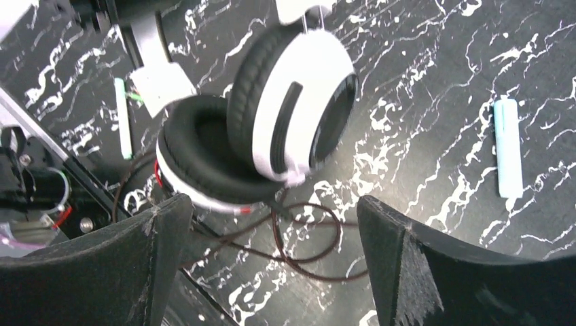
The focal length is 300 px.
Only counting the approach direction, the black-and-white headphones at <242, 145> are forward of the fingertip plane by 38 mm.
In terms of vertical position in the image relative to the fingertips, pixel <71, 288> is further down.
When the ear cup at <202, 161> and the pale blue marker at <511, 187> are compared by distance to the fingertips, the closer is the ear cup.
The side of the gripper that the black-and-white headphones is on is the left.
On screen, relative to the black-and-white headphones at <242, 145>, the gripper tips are lower.
